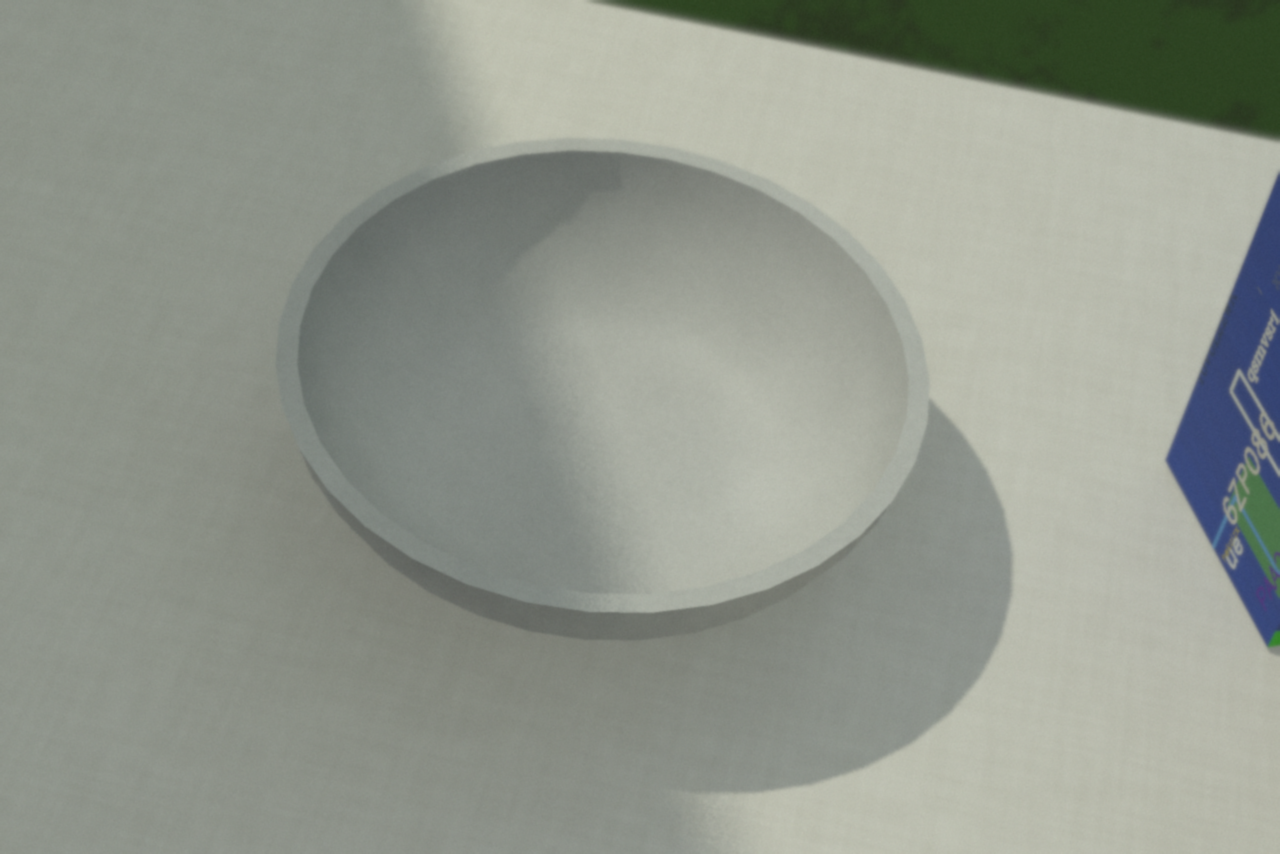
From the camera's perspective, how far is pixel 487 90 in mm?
399

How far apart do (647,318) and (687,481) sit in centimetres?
3.2

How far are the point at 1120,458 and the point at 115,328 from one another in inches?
6.25

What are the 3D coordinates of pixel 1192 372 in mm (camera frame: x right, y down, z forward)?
(90, -9, 366)

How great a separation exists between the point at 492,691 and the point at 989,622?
0.074 metres

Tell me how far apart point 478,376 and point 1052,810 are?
108 millimetres

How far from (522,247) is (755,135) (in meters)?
0.064

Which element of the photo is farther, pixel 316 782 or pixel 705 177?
pixel 705 177

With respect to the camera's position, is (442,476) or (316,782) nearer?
(316,782)

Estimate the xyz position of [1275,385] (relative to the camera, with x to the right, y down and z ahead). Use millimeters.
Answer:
(89, -6, 316)

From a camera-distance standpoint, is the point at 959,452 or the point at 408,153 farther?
the point at 408,153

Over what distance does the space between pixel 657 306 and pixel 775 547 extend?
5.1 cm

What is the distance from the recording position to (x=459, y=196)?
0.344 m

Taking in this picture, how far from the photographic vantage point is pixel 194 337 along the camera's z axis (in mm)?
352

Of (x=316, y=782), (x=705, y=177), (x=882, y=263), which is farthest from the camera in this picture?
(x=882, y=263)

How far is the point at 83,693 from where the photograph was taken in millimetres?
306

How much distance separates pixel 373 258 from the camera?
337 mm

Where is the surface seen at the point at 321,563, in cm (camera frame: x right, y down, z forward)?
(-4.6, 2.0, 32.5)

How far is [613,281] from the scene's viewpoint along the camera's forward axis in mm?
355

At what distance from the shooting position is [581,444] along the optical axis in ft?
1.112

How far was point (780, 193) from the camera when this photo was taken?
0.345 meters

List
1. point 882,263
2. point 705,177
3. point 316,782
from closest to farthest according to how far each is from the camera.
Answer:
point 316,782
point 705,177
point 882,263

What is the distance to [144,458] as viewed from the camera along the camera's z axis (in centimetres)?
33.5
